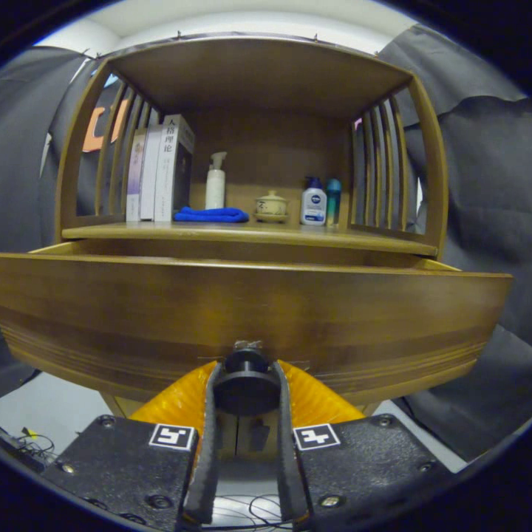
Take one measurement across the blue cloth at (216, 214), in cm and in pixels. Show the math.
Actual size ≈ 14.4 cm
Edge pixels: (175, 214), (247, 215)
Size in pixels = √((247 − 175)² + (215 − 214)²) = 72 px
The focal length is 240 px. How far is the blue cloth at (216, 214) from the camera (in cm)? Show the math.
Distance = focal length × actual size ÷ size in pixels = 240 × 14.4 ÷ 72 = 48.0 cm
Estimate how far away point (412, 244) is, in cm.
26.1
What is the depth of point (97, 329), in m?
0.14
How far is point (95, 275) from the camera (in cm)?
13.2
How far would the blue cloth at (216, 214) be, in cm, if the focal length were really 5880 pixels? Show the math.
Distance = focal length × actual size ÷ size in pixels = 5880 × 14.4 ÷ 72 = 1176.0 cm
